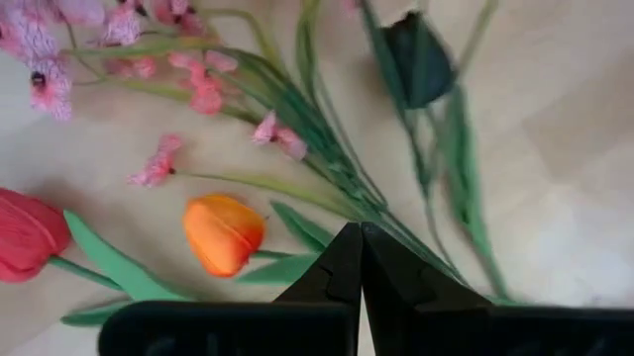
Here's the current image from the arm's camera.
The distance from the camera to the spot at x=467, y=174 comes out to 20.1 cm.
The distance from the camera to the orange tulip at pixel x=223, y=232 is 16.7 cm.
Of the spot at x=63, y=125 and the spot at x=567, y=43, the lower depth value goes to the spot at x=63, y=125.
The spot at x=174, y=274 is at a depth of 19.0 cm.
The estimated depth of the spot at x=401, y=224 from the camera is 20.4 cm.
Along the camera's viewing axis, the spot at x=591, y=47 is 20.4 cm out.
